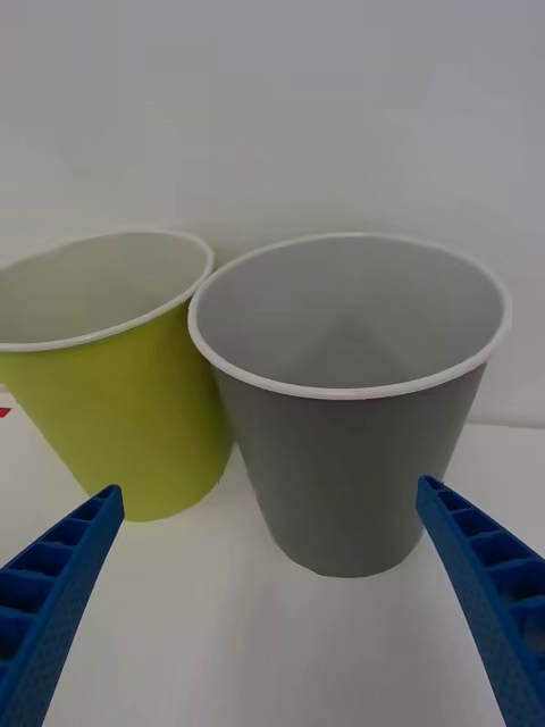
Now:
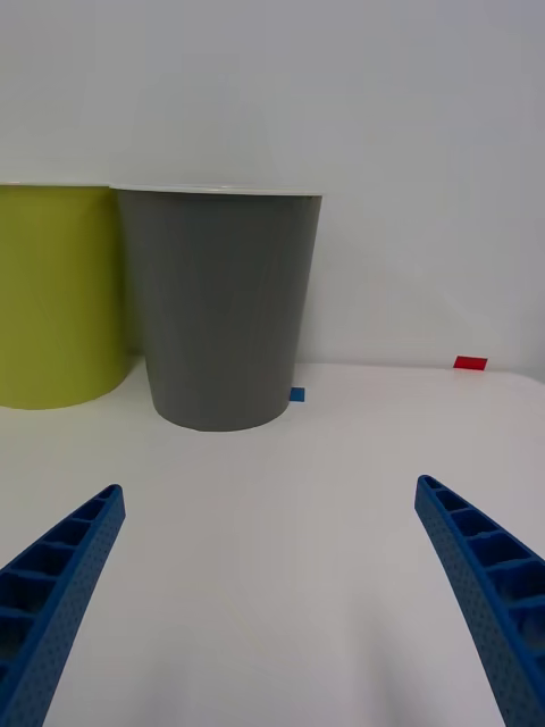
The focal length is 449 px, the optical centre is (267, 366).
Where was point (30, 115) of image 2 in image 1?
[80, 157]
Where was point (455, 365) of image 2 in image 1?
out of view
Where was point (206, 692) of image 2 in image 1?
out of view
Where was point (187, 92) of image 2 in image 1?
[284, 102]
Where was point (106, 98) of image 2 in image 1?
[170, 123]
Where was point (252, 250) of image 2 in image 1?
[400, 439]
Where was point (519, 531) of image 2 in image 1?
out of view
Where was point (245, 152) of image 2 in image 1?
[371, 179]
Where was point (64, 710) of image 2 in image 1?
out of view
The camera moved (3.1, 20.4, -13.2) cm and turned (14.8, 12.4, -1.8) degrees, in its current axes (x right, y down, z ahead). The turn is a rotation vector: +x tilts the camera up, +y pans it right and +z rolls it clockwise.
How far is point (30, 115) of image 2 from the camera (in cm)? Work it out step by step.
Same point in image 1: (80, 157)
Lens distortion: too large to triangulate
Estimated depth ≈ 51.8 cm
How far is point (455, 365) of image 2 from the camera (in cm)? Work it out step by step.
Same point in image 1: out of view, so can't triangulate
Estimated depth ≈ 64.2 cm
